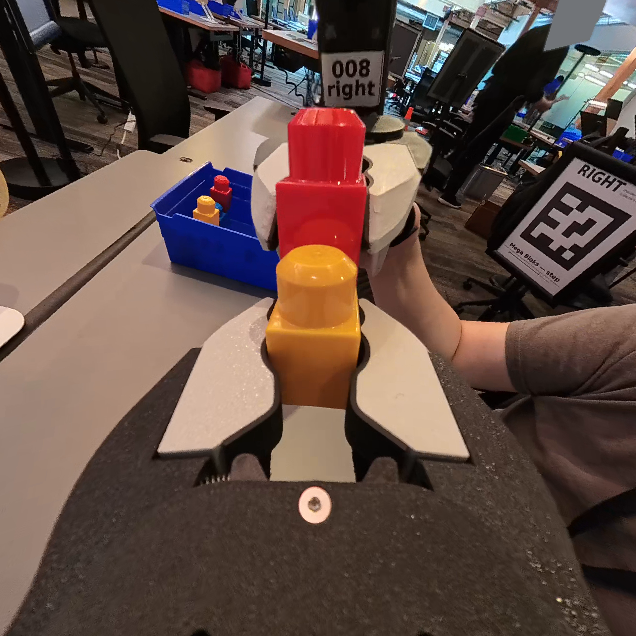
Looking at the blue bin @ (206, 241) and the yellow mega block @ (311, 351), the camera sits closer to the yellow mega block.
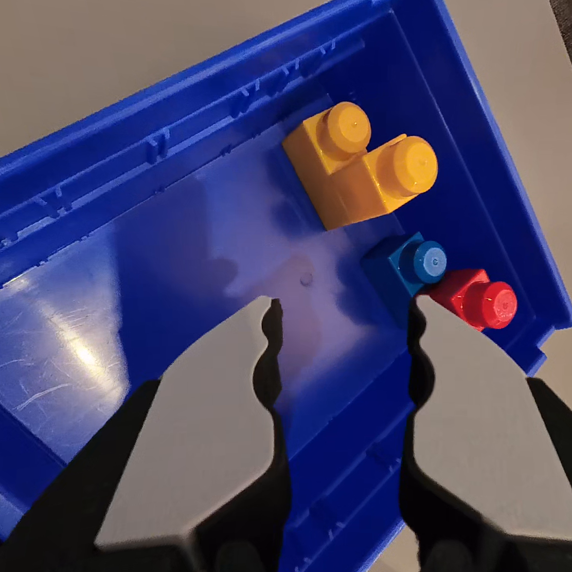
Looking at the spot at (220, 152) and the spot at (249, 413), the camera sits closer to the spot at (249, 413).
